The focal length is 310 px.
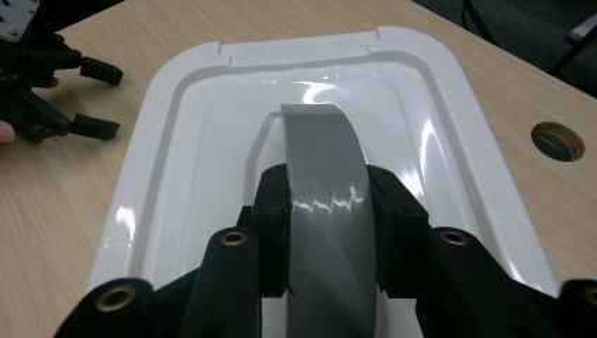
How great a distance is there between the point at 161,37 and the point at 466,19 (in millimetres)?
1440

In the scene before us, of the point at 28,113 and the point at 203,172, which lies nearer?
the point at 203,172

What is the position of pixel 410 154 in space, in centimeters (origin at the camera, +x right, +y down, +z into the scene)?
(7.0, -0.9, 19.0)

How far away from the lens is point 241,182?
0.191 m

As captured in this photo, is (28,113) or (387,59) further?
(28,113)

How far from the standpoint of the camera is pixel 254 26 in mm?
417

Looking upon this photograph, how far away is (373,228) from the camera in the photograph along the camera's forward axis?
85 mm

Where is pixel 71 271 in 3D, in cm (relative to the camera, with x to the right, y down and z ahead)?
(-19.7, 8.9, 26.4)

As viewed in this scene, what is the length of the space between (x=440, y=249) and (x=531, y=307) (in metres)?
0.018

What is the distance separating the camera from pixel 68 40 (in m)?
0.414

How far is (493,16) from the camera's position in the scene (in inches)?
54.14

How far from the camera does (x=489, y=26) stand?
134.4 centimetres

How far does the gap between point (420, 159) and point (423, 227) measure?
123 millimetres

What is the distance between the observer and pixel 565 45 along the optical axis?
1.267 meters

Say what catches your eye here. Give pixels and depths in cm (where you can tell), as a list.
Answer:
- white lid (175, 175)
- grey handle (324, 175): 9.1 cm

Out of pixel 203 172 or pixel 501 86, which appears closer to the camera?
pixel 203 172

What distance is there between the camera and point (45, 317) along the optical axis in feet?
0.810

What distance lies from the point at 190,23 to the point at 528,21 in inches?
61.46
